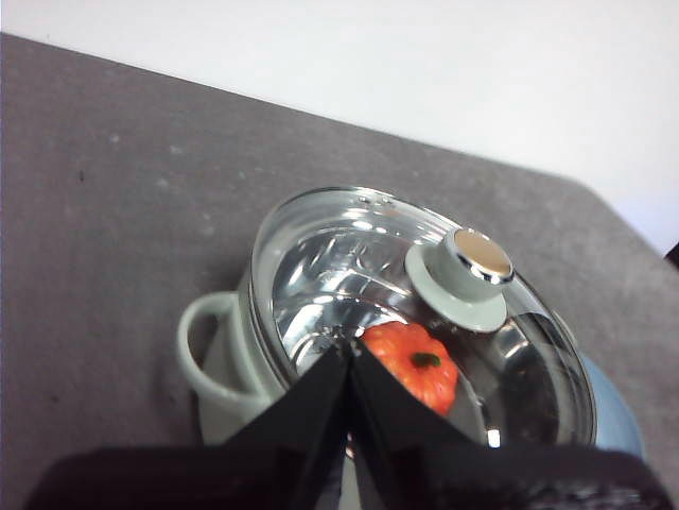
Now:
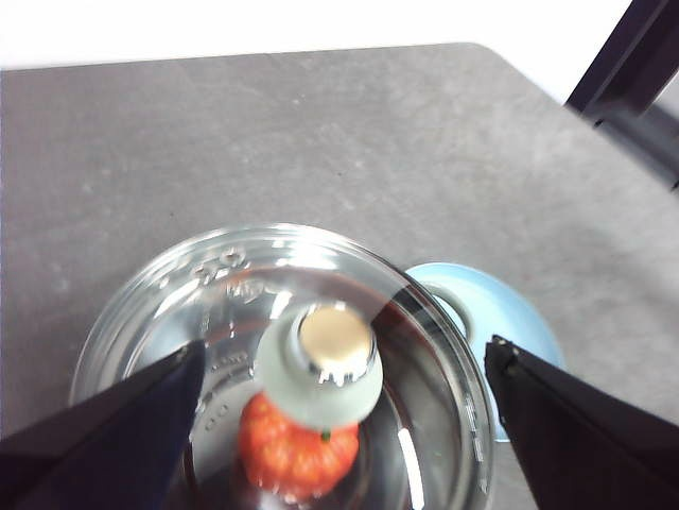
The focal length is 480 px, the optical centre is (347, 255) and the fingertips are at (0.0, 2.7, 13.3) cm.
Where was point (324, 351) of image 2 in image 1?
[473, 255]
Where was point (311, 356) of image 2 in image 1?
[462, 254]
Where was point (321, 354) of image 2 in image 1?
[470, 257]
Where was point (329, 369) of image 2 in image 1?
[476, 266]
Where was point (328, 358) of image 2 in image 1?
[474, 261]
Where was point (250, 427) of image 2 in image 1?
[366, 344]
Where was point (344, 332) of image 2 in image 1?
[488, 251]
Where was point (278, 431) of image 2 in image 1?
[390, 351]
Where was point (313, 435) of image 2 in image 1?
[425, 359]
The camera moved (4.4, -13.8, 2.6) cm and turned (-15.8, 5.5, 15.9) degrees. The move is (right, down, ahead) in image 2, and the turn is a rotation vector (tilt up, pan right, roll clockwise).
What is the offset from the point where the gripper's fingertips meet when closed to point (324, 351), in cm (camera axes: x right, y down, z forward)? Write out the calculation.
Same point in image 1: (473, 255)
Lens distortion: small
With the camera's turn undone = (473, 255) rotated by (15.8, -5.5, -15.9) degrees = (406, 92)
Parallax in y = 92 − 351 = -259 px
Pixels from centre = 92 − 255 = -163 px
Depth = (focal length × move down − pixels from centre × move ahead) ÷ parallax = (480 × (-13.8) − (-163) × 2.6) ÷ (-259) = (-6624 − (-423.8)) ÷ (-259) = -6200.2 ÷ (-259) = 23.9 cm
Right of the camera = (x − centre x) × depth ÷ focal length = (324 − 347) × 23.9 ÷ 480 = -1.1 cm
Down from the camera = (y − centre y) × depth ÷ focal length = (351 − 255) × 23.9 ÷ 480 = 4.8 cm
Offset = (right, down, depth) − fingertips = (-1.1, 4.8, 23.9) − (0.0, 2.7, 13.3) = (-1.1, 2.1, 10.6) cm
Would the fingertips close on that exact spot? no
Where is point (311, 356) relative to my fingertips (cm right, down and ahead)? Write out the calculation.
Same point in image 1: (462, 254)
Lens distortion: small
With the camera's turn undone = (462, 254) rotated by (15.8, -5.5, -15.9) degrees = (395, 94)
Parallax in y = 94 − 356 = -262 px
Pixels from centre = 94 − 255 = -161 px
Depth = (focal length × move down − pixels from centre × move ahead) ÷ parallax = (480 × (-13.8) − (-161) × 2.6) ÷ (-262) = (-6624 − (-418.6)) ÷ (-262) = -6205.4 ÷ (-262) = 23.7 cm
Right of the camera = (x − centre x) × depth ÷ focal length = (311 − 347) × 23.7 ÷ 480 = -1.8 cm
Down from the camera = (y − centre y) × depth ÷ focal length = (356 − 255) × 23.7 ÷ 480 = 5.0 cm
Offset = (right, down, depth) − fingertips = (-1.8, 5.0, 23.7) − (0.0, 2.7, 13.3) = (-1.8, 2.3, 10.4) cm
Would the fingertips close on that exact spot? no
